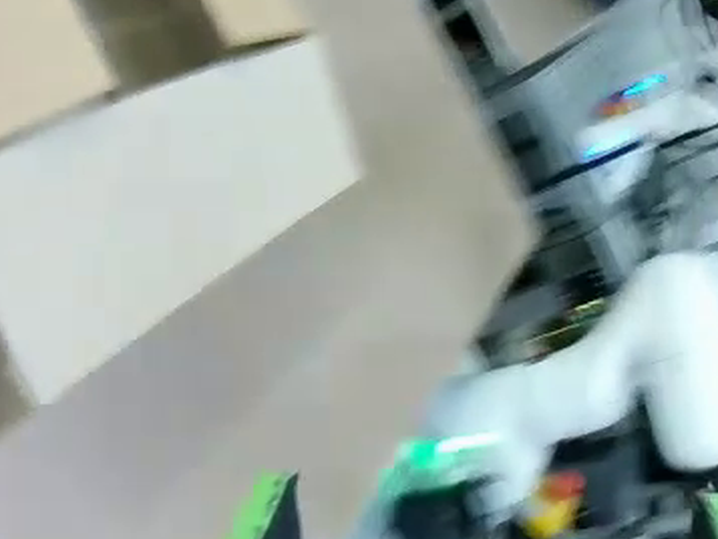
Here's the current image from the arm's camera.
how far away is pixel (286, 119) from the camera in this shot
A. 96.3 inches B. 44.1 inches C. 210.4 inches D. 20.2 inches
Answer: D. 20.2 inches
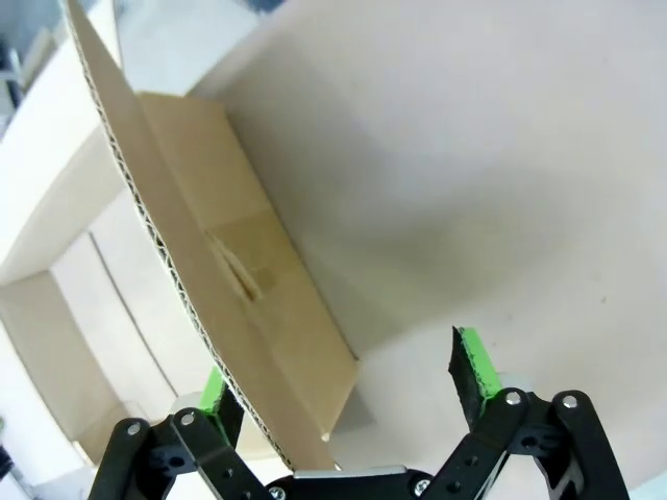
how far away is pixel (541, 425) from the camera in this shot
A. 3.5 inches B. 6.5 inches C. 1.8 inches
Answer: A. 3.5 inches
